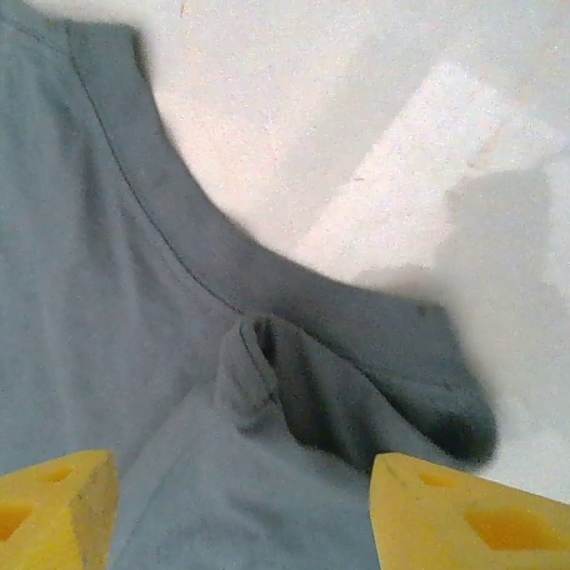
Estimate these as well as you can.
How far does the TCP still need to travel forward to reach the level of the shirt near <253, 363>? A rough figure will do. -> 2 inches.
